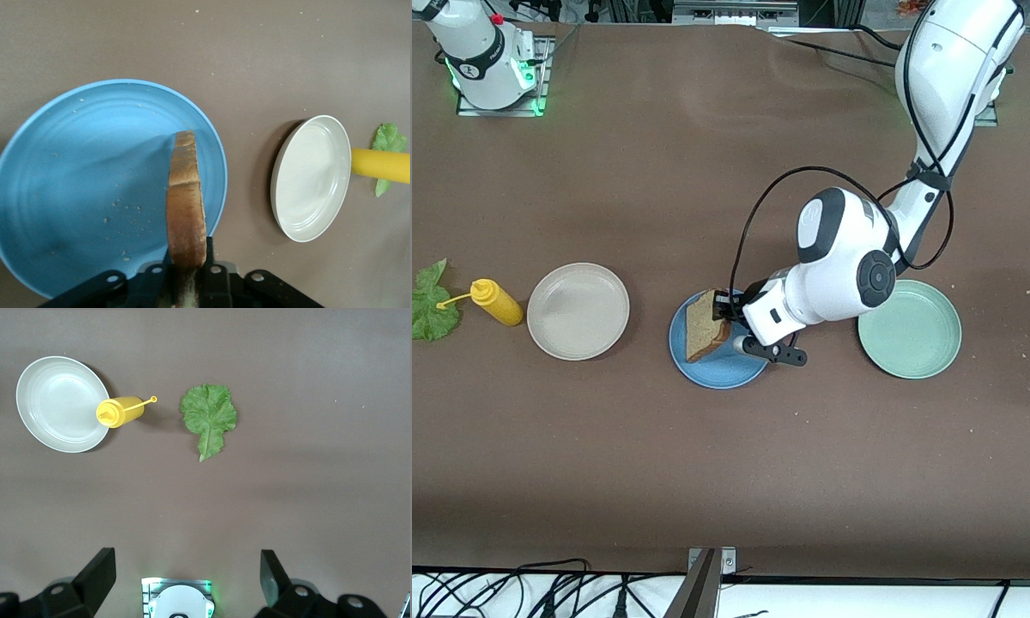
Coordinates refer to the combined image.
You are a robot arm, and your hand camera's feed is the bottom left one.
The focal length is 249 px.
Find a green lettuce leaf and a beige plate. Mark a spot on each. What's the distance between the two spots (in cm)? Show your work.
Green lettuce leaf: pixel (208, 416), depth ≈ 53.3 cm
Beige plate: pixel (60, 403), depth ≈ 53.8 cm
Difference in the image plane ≈ 32.5 cm
Depth difference = 53.8 - 53.3 = 0.5 cm
Distance = sqrt(difference in the image plane^2 + depth difference^2) = sqrt(32.5^2 + 0.5^2) = 32.5 cm
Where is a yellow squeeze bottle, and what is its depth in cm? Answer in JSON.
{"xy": [118, 411], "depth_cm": 40.0}
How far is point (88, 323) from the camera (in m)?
0.493
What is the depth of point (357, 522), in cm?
62.9
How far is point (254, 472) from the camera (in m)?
0.589
